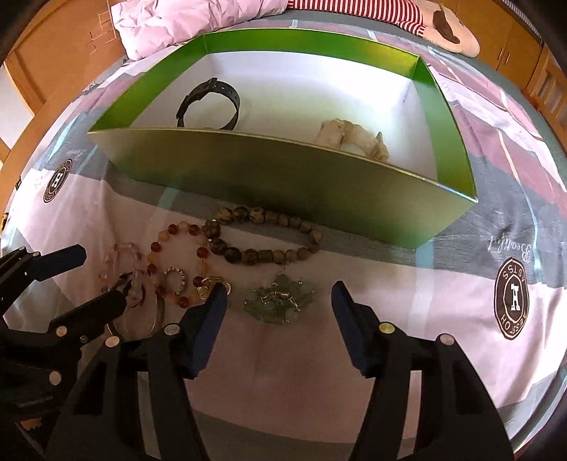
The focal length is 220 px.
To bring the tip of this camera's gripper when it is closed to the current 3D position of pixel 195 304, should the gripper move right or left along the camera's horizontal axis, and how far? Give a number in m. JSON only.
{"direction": "left", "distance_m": 0.056}

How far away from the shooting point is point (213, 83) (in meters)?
0.132

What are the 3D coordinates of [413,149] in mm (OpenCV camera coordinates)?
(124, -76, 164)

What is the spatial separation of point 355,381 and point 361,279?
6.8 centimetres

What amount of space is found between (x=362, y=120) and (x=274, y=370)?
0.230 metres

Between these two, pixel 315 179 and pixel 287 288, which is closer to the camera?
pixel 315 179

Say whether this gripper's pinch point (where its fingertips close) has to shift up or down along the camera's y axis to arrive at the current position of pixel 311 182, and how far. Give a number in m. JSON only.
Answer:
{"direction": "up", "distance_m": 0.061}

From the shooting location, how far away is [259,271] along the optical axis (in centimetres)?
13.8

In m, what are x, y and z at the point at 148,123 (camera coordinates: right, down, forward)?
(-0.140, -0.115, 0.182)

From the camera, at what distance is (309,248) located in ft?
0.458

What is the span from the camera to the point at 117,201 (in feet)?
0.556

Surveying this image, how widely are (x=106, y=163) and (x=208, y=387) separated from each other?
26.1 centimetres

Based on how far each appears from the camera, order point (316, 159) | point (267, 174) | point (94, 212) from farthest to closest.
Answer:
point (94, 212)
point (267, 174)
point (316, 159)

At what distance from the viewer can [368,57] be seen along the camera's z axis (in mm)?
172

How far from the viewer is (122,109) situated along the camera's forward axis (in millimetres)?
141

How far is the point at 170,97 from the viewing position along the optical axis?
196 mm

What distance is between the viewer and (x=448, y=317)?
0.114m

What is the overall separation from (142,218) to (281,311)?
5.35 inches

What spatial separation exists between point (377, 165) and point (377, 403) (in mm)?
86

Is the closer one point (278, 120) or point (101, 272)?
point (101, 272)

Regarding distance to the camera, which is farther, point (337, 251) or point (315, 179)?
point (337, 251)

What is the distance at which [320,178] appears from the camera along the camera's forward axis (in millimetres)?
102

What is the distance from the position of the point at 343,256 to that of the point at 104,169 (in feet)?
0.893

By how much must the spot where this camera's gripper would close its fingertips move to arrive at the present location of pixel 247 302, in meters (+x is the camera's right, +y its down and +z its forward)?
(-0.021, 0.008, 0.001)

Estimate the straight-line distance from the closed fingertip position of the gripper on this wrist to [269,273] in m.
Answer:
0.015

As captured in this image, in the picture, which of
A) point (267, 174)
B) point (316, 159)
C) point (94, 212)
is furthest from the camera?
point (94, 212)

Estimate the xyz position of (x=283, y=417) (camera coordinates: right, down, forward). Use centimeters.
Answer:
(0.2, 11.5, 9.9)
